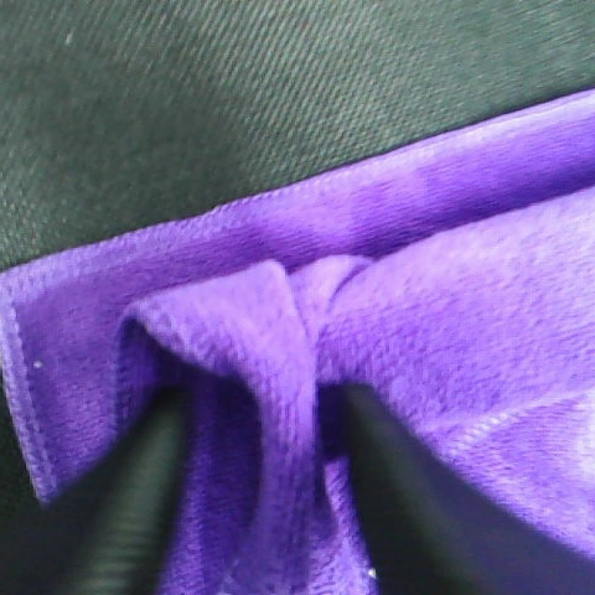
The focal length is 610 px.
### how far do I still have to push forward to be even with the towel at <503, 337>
0.8 cm.

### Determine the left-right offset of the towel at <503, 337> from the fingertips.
4.8 cm to the right.

